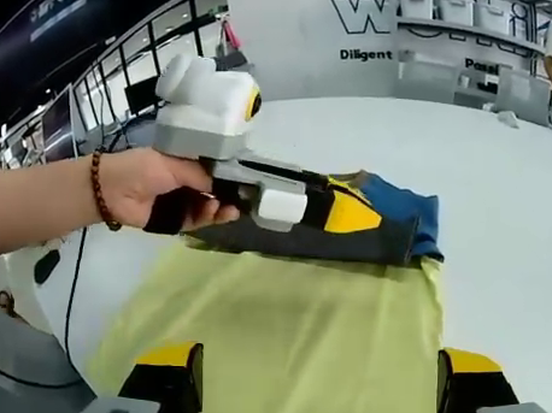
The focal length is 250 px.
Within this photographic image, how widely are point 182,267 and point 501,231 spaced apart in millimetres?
430

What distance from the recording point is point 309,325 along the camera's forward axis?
0.211 metres

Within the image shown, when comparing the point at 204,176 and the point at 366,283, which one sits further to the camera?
the point at 366,283

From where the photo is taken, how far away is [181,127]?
0.516 ft

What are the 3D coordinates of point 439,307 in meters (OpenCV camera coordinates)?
(0.149, 0.092, 0.185)

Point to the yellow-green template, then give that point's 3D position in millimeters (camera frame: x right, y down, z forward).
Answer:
(300, 354), at (18, 125, 189)

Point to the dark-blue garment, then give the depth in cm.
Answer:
(397, 216), 29.6 cm

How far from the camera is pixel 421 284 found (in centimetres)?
21.4

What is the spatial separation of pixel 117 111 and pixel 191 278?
18.806 feet

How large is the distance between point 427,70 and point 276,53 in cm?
162.7

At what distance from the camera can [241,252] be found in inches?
12.28

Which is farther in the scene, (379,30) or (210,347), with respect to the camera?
(379,30)

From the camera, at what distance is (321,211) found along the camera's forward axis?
0.585 feet

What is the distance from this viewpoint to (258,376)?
17.9cm

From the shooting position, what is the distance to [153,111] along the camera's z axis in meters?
2.529

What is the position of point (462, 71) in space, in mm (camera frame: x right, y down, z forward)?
(1756, -1439, 1773)

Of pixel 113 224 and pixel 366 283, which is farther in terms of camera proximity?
pixel 366 283

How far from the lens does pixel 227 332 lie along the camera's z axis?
22.1cm

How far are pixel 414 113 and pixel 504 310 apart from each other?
0.713 metres
